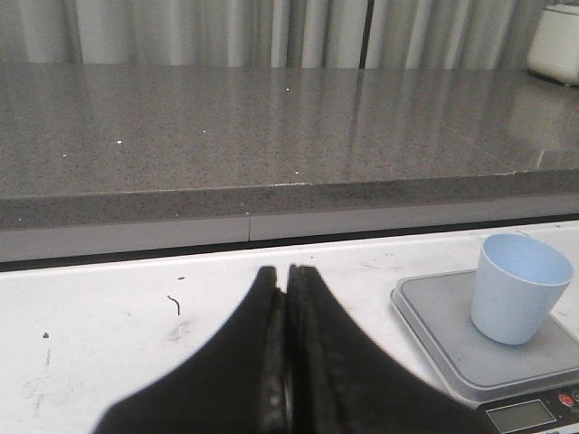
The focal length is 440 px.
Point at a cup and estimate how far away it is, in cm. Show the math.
Position in the image: (541, 276)
Endpoints: (489, 337), (538, 240)
Size in the image = √((538 - 489)² + (337 - 240)²) = 109 px
True size ≈ 10.1 cm
Distance from the camera = focal length · true size / size in the image = 440 · 10.1 / 109 = 40.8 cm
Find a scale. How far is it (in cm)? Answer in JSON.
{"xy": [523, 386], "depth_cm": 38.4}
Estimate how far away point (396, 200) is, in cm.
59.5
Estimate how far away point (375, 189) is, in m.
0.58
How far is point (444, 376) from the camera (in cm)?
39.7
